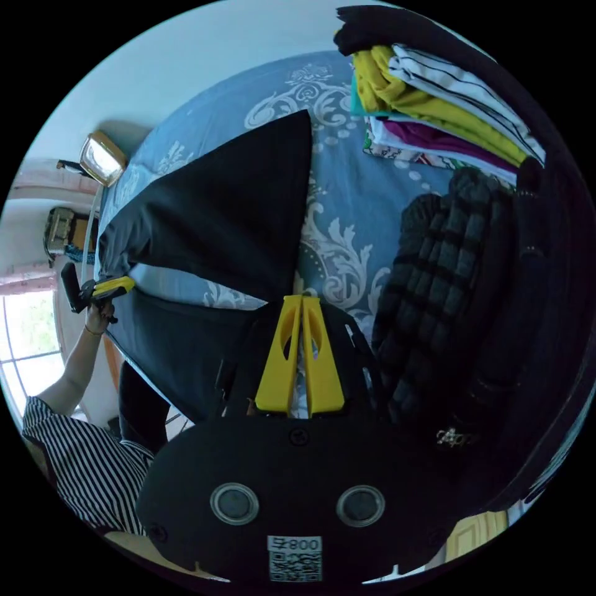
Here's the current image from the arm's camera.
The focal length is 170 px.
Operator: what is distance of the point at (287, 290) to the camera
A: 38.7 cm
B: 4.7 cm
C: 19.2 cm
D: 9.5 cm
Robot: C
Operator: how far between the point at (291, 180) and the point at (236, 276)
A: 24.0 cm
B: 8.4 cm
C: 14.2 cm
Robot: C
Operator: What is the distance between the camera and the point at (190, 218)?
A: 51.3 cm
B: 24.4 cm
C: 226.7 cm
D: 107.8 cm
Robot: B
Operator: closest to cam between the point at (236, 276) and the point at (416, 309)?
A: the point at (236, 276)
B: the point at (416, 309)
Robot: B
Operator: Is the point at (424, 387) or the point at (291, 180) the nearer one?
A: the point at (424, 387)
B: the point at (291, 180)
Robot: A
